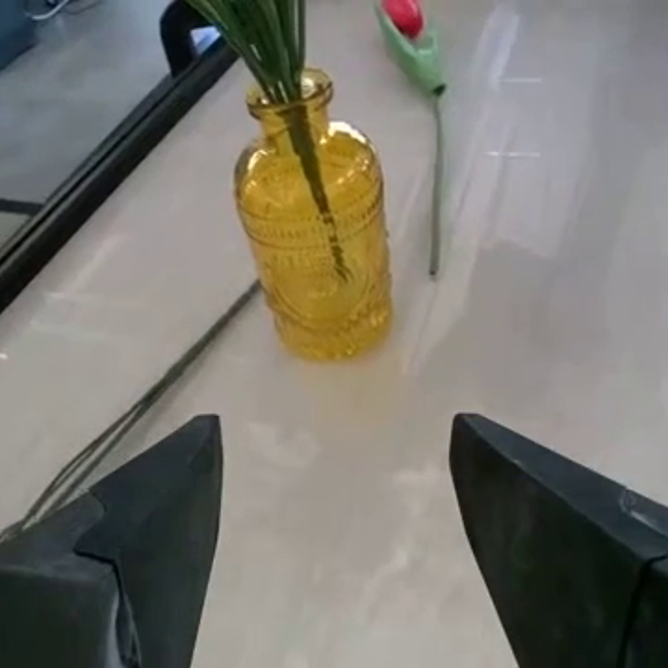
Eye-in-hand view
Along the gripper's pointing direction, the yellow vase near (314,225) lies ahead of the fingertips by 15 cm.
